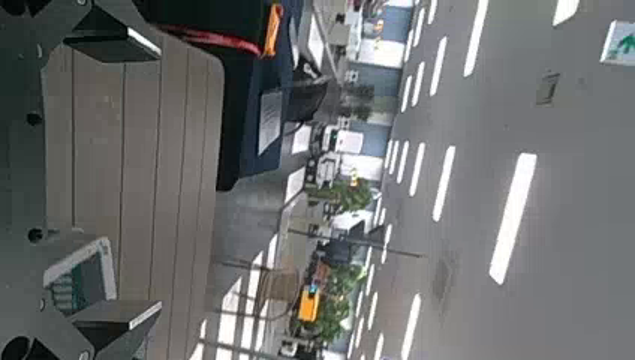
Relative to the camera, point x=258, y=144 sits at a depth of 120.4 centimetres.
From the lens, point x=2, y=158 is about 13.7 centimetres away.
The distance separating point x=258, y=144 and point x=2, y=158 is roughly 107.9 centimetres.
